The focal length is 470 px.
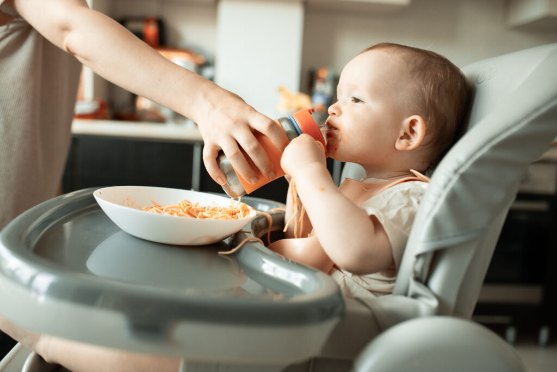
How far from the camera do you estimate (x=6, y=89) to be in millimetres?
961

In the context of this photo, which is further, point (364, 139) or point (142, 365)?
point (364, 139)

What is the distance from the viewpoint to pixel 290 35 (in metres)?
2.62

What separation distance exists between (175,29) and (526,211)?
2.12 m

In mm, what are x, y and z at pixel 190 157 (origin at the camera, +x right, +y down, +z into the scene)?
(-414, -135, 2201)

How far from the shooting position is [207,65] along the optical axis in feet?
9.04

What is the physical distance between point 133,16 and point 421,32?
1.71 metres

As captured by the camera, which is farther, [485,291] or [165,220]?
[485,291]

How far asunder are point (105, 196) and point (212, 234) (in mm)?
214

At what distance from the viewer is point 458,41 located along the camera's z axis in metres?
2.83

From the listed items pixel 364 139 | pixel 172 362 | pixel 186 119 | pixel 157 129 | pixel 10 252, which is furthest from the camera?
pixel 186 119

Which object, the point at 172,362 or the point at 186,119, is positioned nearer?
the point at 172,362

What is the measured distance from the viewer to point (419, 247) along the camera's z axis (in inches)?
21.7

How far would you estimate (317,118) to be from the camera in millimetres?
2299

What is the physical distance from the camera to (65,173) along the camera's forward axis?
2232 mm

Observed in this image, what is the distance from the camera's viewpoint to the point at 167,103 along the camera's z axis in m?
0.79

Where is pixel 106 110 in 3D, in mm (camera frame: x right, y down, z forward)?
(-957, -421, 2617)

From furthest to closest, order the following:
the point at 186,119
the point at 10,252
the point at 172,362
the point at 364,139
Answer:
1. the point at 186,119
2. the point at 364,139
3. the point at 172,362
4. the point at 10,252

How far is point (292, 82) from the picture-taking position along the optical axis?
2652 mm

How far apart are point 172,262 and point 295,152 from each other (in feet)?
0.78

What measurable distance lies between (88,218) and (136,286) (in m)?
0.41

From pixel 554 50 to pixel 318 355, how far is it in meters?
0.51

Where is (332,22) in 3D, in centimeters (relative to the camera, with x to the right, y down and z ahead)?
(32, -97, 279)
